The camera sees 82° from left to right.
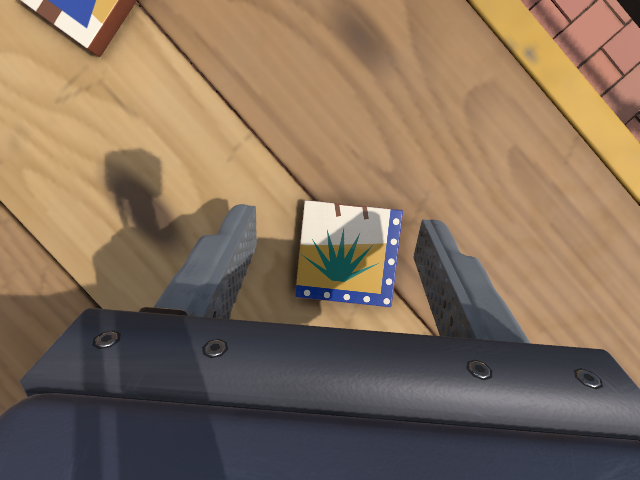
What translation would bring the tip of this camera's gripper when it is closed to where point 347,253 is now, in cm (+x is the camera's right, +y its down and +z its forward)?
(0.8, 1.1, 4.1)

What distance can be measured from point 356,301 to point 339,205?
0.054m

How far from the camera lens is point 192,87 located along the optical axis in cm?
21.1

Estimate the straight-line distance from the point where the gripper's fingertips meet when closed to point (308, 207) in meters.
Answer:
0.044

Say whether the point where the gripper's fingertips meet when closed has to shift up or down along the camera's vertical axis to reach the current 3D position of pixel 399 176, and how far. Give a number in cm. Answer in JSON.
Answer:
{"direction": "up", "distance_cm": 3.3}

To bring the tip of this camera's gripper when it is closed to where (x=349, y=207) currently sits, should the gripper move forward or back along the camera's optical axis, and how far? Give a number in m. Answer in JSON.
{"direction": "forward", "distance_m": 0.039}

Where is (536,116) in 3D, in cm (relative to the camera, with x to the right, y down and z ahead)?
(12.3, -7.0, 20.9)

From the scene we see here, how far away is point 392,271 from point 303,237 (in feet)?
0.174

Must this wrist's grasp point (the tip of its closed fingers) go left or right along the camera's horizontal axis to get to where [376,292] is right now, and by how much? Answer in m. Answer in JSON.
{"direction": "right", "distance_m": 0.024}

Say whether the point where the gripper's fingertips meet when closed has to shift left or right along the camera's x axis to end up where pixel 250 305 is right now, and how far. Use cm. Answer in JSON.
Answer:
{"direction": "left", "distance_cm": 4.9}

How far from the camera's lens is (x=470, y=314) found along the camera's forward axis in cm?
10.5

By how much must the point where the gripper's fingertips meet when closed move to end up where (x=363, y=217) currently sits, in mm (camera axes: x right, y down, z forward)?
(17, -9, 39)

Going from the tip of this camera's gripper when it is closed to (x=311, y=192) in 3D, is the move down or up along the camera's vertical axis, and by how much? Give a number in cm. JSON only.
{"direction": "up", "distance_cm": 2.4}

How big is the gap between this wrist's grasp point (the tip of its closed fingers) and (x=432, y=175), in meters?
0.083

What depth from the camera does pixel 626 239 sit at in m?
0.214

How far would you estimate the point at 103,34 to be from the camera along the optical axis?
20.2cm

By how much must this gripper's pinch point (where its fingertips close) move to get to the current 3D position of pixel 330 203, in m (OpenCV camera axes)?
(-0.002, -0.017, 0.039)

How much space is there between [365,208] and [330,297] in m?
0.053

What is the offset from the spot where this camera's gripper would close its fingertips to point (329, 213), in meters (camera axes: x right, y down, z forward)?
(-0.002, -0.011, 0.039)

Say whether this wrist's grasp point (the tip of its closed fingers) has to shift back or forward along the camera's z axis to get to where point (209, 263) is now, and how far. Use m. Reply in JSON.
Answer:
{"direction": "back", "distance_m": 0.047}
